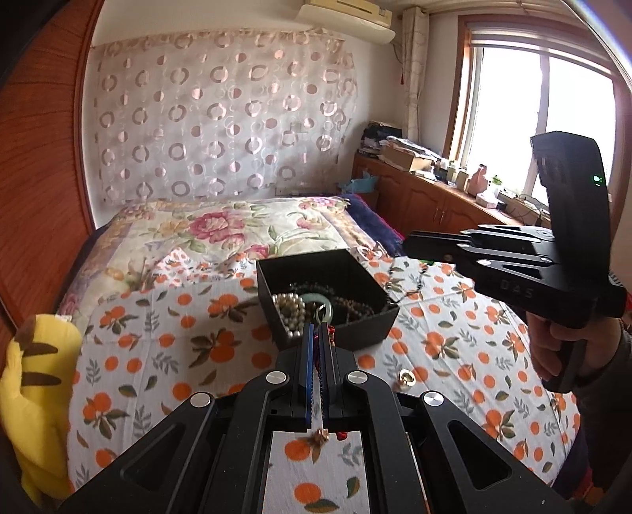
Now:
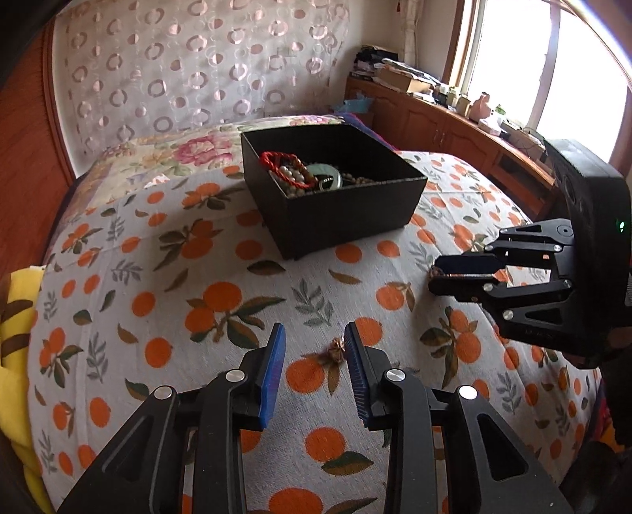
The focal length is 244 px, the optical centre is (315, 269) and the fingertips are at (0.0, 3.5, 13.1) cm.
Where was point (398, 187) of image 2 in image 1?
[373, 320]
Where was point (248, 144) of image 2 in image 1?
[261, 275]
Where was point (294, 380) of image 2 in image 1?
[289, 452]
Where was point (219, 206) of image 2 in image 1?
[238, 319]
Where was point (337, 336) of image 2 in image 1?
[320, 427]
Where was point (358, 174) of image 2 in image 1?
[348, 297]
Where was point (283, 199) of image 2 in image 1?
[287, 335]
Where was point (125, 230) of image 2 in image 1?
[160, 325]
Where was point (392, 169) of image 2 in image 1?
[376, 295]
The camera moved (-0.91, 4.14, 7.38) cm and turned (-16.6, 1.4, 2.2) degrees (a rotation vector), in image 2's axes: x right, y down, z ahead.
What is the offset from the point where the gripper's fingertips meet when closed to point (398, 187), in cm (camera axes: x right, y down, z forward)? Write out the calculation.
Match in image 1: (373, 320)
Lens distortion: too large to triangulate
Depth ~ 17.0 cm
Right of the camera ~ 6.3 cm
Down from the camera ~ -6.2 cm
Offset = (right, down, depth) - fingertips = (6.3, -6.2, 17.0) - (0.0, 3.5, 13.1) = (6.3, -9.7, 3.9) cm
Would the fingertips close on that exact spot? no
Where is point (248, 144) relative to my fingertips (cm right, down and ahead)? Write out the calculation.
Match in image 1: (261, 275)
Lens distortion: too large to triangulate
Depth ~ 18.2 cm
Right of the camera ~ -5.7 cm
Down from the camera ~ -10.6 cm
Offset = (right, down, depth) - fingertips = (-5.7, -10.6, 18.2) - (0.0, 3.5, 13.1) = (-5.7, -14.1, 5.1) cm
Would the fingertips close on that exact spot? no
